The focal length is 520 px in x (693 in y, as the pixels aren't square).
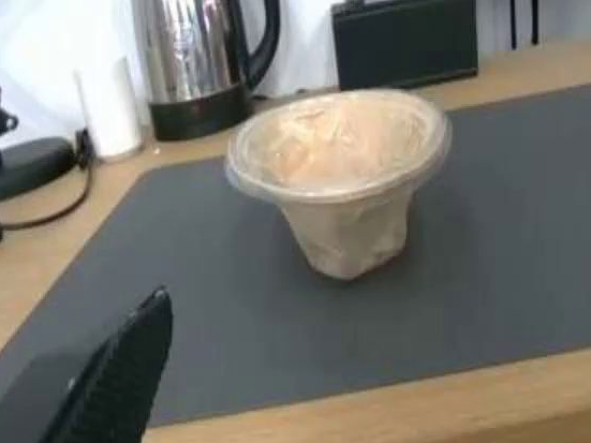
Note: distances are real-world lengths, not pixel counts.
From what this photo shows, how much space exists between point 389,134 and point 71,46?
670 millimetres

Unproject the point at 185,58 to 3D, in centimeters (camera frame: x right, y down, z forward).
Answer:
(-14.6, -16.4, 71.7)

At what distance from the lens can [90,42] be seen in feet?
2.895

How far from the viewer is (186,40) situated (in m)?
0.711

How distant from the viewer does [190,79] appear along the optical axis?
72.6cm

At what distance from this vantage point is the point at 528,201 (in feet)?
1.252

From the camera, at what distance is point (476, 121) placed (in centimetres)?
56.4

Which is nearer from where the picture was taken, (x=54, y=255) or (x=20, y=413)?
(x=20, y=413)

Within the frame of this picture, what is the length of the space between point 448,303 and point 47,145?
64.2 cm

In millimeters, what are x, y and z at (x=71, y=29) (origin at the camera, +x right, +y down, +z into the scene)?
(-361, -234, 880)

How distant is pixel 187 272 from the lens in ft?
1.336

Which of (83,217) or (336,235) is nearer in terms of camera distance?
(336,235)

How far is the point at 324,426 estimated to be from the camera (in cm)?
24.3

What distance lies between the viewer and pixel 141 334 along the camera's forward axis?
104mm

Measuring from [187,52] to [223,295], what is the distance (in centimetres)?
41.6

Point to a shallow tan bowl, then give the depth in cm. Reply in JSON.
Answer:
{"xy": [339, 165], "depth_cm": 43.3}

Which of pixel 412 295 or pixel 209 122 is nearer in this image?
pixel 412 295

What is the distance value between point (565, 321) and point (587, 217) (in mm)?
108
